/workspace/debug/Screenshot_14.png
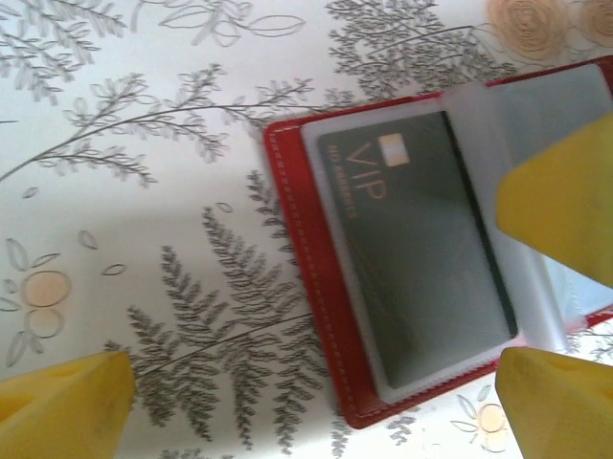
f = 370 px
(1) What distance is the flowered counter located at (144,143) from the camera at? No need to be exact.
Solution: ~12 centimetres.
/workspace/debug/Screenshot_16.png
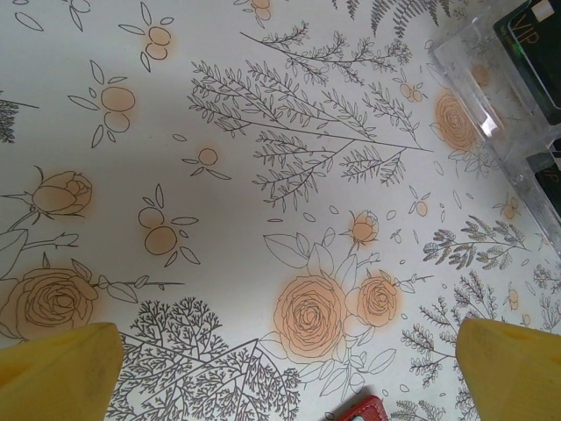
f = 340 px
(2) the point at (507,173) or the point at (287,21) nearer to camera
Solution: The point at (287,21).
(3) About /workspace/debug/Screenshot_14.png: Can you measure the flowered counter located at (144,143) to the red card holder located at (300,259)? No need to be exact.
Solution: ~6 centimetres.
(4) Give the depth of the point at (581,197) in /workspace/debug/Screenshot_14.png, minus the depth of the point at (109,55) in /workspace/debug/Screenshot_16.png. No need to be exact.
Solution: -7 centimetres.
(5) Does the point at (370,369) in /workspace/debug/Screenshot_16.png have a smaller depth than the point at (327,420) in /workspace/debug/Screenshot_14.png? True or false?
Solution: False.
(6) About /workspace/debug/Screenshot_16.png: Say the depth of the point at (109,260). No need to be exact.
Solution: ~13 centimetres.
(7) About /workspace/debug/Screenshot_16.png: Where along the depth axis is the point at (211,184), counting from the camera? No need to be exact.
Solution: ~15 centimetres.
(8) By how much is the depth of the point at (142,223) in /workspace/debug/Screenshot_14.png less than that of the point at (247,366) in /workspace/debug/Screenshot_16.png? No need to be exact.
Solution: 3 centimetres.
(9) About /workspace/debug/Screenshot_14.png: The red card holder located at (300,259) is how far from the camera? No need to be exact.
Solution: ~12 centimetres.
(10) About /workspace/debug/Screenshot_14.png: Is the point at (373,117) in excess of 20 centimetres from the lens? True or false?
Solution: False.
